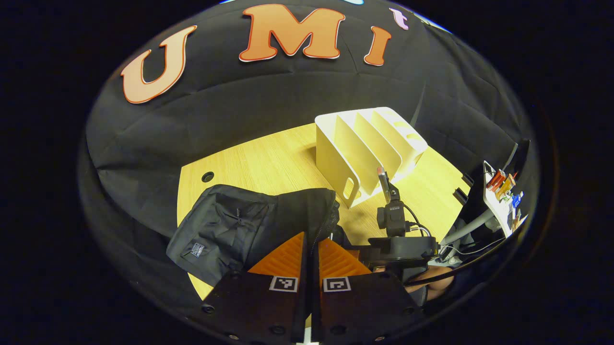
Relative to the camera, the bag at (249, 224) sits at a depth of 31.6 centimetres.
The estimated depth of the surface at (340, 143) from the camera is 49.2 centimetres.
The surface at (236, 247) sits 27.0 centimetres from the camera.
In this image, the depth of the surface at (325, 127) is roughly 46.0 centimetres.
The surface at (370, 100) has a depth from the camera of 71.8 centimetres.
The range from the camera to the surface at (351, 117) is 47.0 centimetres.
